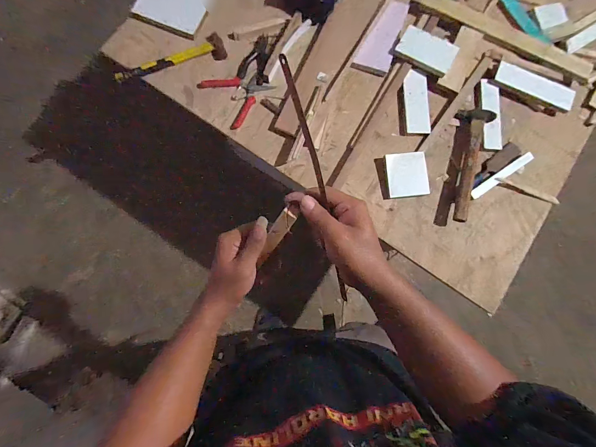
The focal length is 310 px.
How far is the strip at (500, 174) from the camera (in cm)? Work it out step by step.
Endpoints: (471, 196), (532, 154)
Real size ≈ 19.5 cm
Apparent size = √((532 − 471)² + (196 − 154)²) = 74 px
Depth = focal length × real size / apparent size = 310 × 19.5 / 74 = 81.7 cm
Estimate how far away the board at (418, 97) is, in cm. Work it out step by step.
Endpoints: (413, 70), (419, 134)
Real size ≈ 17.4 cm
Apparent size = √((419 − 413)² + (134 − 70)²) = 64 px
Depth = focal length × real size / apparent size = 310 × 17.4 / 64 = 84.3 cm
